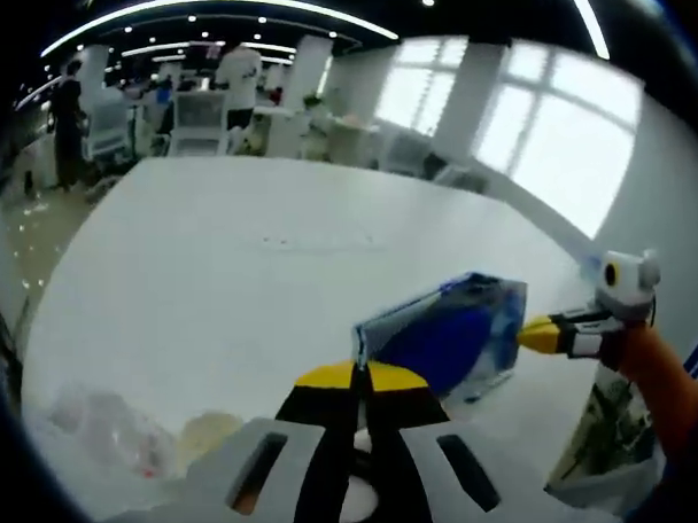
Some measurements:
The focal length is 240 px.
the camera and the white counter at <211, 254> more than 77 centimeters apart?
no
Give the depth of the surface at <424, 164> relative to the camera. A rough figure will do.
239 centimeters from the camera.
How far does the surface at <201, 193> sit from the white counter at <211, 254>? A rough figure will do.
roughly 26 centimeters
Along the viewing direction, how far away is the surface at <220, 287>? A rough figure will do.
Estimated at 33 centimeters.
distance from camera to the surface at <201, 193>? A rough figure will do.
That's 53 centimeters.
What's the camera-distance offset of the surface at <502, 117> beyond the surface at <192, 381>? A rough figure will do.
Close to 173 centimeters.
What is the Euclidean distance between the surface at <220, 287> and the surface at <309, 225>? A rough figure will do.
roughly 26 centimeters
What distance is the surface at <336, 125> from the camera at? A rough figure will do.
It's roughly 314 centimeters from the lens.
